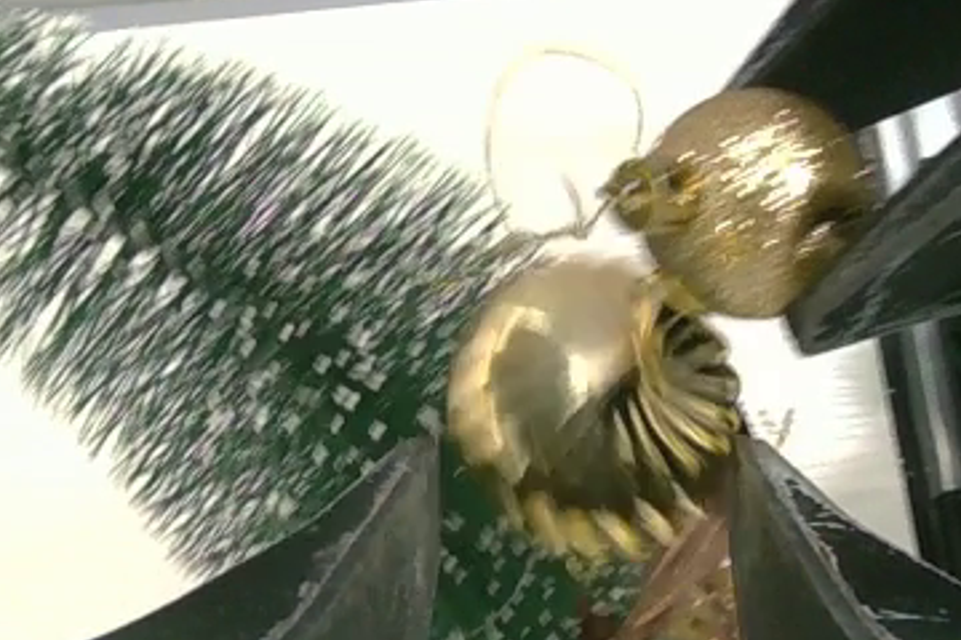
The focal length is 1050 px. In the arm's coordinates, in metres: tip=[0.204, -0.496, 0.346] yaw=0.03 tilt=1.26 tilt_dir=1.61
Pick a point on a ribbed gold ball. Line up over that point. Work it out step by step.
Ribbed gold ball: at (583, 388)
Spot straight below the gripper: (583, 459)
Error right in the picture ≈ 0.001 m
Error up in the picture ≈ 0.004 m
Picture right, in the arm's axes = (cos(yaw), sin(yaw)) = (cos(0.03), sin(0.03)) = (1.000, 0.030)
Picture up, in the arm's axes = (-sin(yaw), cos(yaw)) = (-0.030, 1.000)
Move = error right · picture right + error up · picture up = 0.001 · (1.000, 0.030) + 0.004 · (-0.030, 1.000) = (0.001, 0.004) m
Target = tip + move = (0.204, -0.496) + (0.001, 0.004) = (0.205, -0.492) m
Distance to move = √(0.001² + 0.004²) = 0.004 m
Lined up already (within 0.02 m)? 0.004 < 0.02, so yes
